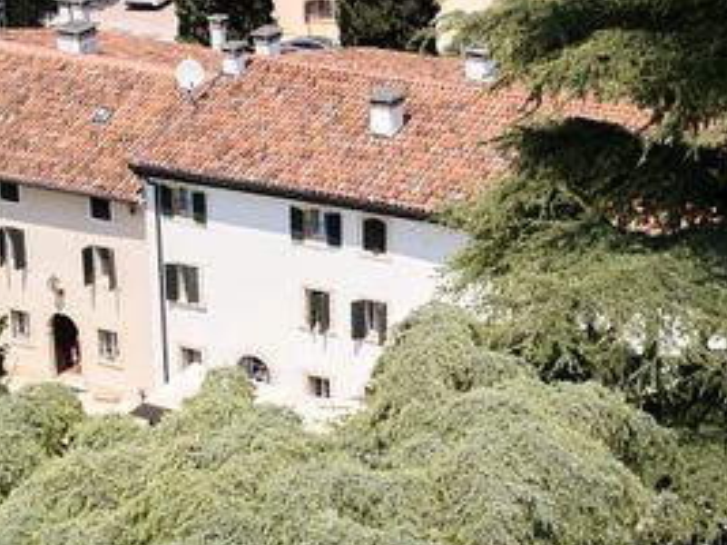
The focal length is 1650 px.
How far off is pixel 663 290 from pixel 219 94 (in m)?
20.0

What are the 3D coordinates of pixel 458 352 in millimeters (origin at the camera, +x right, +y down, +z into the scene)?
(847, 710, 14643)

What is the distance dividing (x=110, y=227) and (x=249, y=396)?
2081 cm

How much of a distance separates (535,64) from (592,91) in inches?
25.6

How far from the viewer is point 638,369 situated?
16.2 metres

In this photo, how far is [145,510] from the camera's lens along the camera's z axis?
12886 millimetres

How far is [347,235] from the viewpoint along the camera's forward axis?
3223cm

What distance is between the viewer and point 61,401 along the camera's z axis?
15516 millimetres

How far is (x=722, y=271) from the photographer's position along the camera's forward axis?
632 inches

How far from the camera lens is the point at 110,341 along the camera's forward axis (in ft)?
119

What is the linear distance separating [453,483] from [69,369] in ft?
84.4

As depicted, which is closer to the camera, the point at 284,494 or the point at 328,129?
the point at 284,494

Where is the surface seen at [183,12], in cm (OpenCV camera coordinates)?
(-545, -789, 4970)

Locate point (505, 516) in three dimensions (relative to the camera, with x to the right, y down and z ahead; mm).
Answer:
(1014, 1739, 11852)

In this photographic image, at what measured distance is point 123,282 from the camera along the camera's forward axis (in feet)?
116

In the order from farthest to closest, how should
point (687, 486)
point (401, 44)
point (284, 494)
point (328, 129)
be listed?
point (401, 44) → point (328, 129) → point (687, 486) → point (284, 494)

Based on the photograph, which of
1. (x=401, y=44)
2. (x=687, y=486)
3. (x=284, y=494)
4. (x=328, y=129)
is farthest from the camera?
(x=401, y=44)

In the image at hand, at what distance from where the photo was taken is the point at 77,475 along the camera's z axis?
536 inches

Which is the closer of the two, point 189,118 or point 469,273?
point 469,273

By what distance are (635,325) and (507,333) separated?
48.8 inches

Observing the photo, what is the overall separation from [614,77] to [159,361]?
20.9 m

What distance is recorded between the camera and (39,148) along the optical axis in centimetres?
3528

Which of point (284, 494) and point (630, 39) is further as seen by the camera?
point (630, 39)
